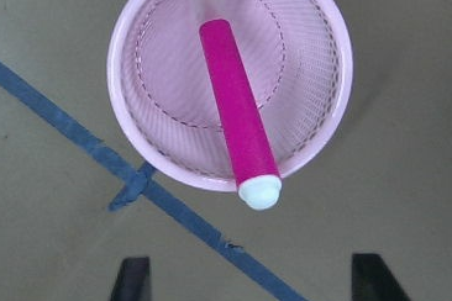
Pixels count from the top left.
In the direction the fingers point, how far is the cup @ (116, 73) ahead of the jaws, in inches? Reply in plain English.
The fingertips would come level with the cup @ (116, 73) after a forward move of 2.1 in.
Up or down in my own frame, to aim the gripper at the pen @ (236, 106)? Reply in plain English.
In the gripper frame, the vertical direction toward the pen @ (236, 106) is up.
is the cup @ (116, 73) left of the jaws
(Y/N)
Y
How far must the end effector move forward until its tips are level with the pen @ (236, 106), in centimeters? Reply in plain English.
In the gripper's forward direction, the gap from the tips to the pen @ (236, 106) measures 6.2 cm.
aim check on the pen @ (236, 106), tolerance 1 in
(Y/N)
N
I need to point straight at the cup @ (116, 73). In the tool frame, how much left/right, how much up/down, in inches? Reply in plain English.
To center the cup @ (116, 73) on the tool axis, the gripper moves 1.8 in left and 2.1 in up.
